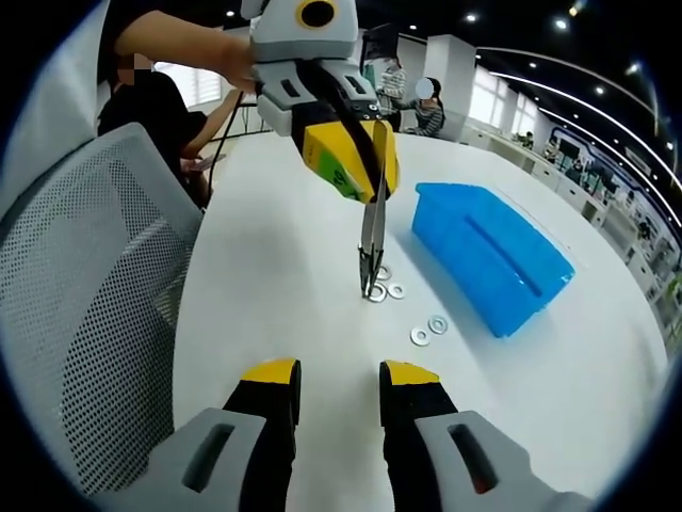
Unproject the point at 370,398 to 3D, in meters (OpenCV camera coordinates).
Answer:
(0.016, 0.080, 0.113)

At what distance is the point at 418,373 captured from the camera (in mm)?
85

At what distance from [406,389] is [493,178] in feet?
2.034

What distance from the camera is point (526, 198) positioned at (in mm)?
419

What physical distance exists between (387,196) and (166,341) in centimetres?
21.3

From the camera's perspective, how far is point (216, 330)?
0.135m

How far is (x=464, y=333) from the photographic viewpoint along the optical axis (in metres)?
0.148

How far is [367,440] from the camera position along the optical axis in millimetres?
93

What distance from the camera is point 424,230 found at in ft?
0.724

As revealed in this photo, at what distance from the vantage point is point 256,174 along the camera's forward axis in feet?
1.098

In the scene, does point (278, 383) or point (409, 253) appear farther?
point (409, 253)

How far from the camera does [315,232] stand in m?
0.226

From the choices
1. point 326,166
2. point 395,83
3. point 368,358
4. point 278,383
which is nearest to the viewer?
point 278,383

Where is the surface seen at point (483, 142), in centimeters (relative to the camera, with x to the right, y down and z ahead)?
(196.9, -164.9, 236.7)

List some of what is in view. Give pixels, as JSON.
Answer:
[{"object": "grey mesh chair", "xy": [85, 299]}]

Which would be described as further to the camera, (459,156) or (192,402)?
(459,156)

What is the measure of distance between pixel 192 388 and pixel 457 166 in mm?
632

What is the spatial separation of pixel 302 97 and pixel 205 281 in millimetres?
157
